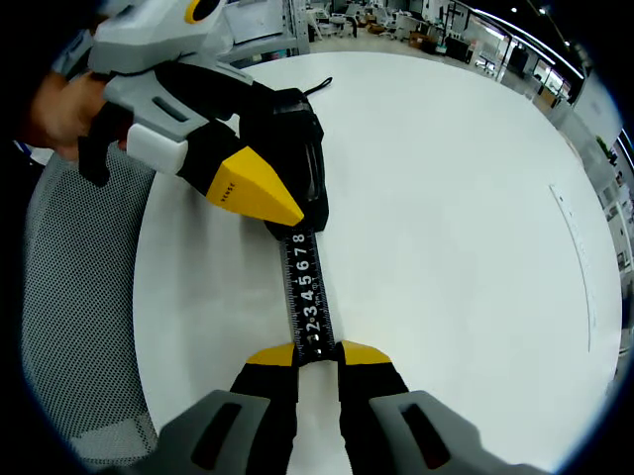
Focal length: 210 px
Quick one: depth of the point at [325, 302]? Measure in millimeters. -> Roughly 122 millimeters from the viewpoint.
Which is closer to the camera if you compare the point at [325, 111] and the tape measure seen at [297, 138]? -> The tape measure seen at [297, 138].
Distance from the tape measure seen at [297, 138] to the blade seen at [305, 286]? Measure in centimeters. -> They're about 8.5 centimeters apart.
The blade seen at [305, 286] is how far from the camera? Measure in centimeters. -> About 12.4 centimeters.
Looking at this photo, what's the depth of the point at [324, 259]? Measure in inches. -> Depth: 5.8 inches.
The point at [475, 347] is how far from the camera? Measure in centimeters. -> I'd estimate 11.4 centimeters.
